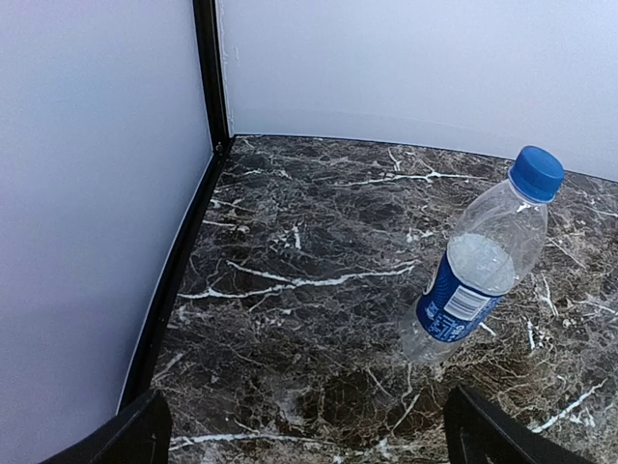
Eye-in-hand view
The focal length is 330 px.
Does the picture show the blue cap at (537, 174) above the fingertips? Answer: Yes
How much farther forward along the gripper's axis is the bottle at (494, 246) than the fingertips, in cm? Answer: 9.6 cm
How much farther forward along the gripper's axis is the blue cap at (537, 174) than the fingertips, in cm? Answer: 8.1 cm
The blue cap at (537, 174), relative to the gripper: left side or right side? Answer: Right
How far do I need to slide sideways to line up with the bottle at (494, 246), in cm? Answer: Right: 11.4 cm
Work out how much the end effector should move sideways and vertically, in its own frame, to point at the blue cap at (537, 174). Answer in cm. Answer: Right: 12.2 cm, up: 5.7 cm
